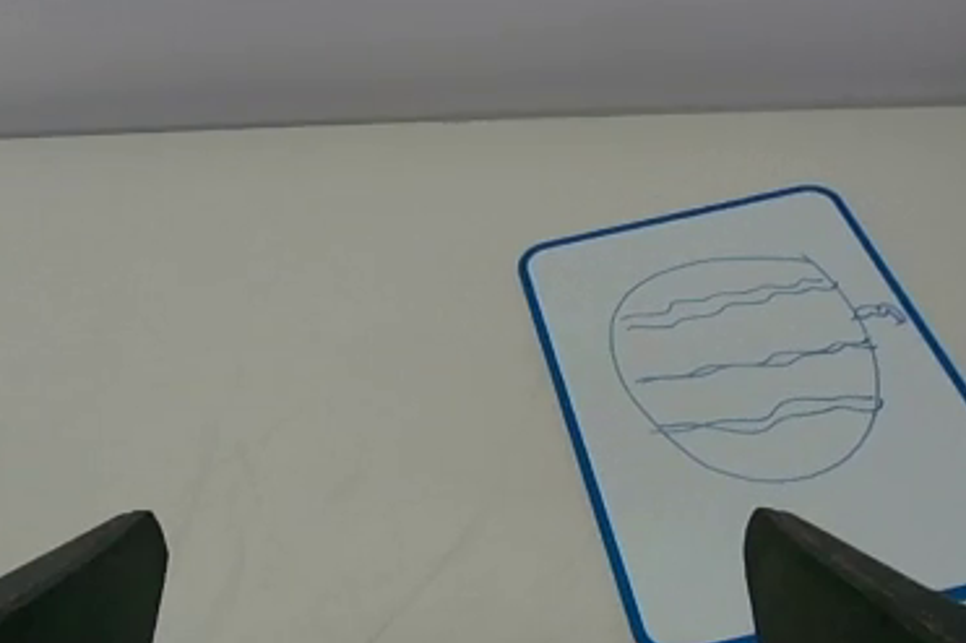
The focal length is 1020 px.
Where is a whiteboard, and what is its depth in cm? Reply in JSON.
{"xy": [743, 360], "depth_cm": 58.3}
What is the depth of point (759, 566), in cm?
14.8
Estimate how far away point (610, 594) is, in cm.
49.5
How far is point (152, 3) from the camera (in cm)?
75.8
